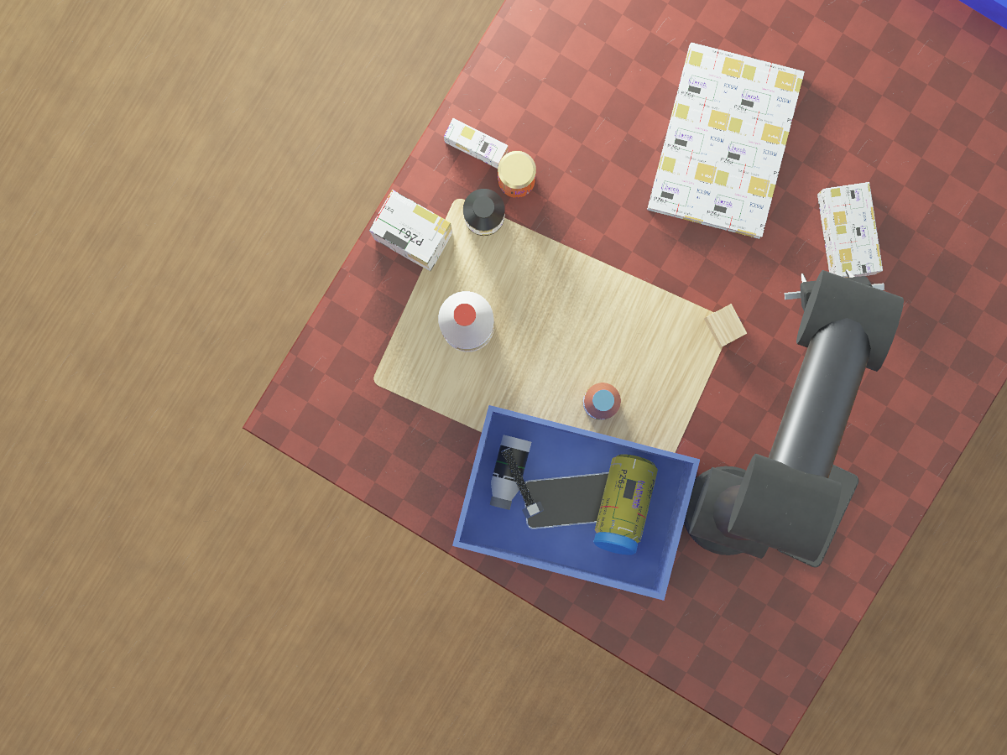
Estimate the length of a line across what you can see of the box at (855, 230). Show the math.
True size ≈ 7.3 cm
Edges: (824, 235), (875, 227)
Size in pixels = √((875 - 824)² + (235 - 227)²) = 52 px
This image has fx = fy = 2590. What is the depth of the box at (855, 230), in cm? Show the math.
Distance from the camera = focal length · true size / size in pixels = 2590 · 7.3 / 52 = 363.6 cm
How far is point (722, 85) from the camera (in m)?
3.71
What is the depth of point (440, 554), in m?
4.56
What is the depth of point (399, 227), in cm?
358.3
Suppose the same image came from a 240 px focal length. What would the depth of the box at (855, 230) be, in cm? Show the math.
Distance from the camera = focal length · true size / size in pixels = 240 · 7.3 / 52 = 33.7 cm
